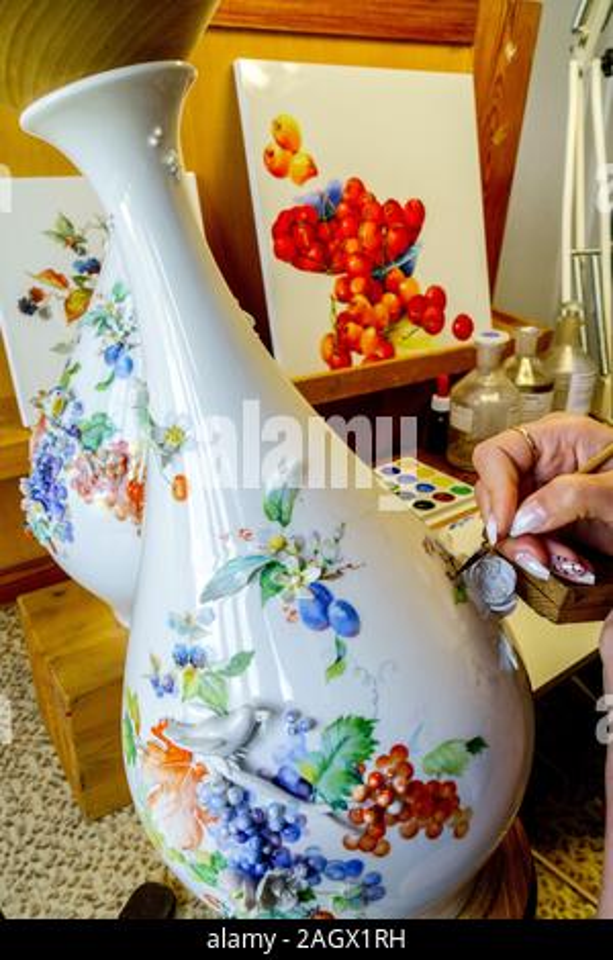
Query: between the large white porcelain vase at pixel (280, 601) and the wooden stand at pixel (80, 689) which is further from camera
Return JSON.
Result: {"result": "wooden stand"}
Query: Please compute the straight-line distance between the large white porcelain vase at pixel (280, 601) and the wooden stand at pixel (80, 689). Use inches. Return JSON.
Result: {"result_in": 13.8}
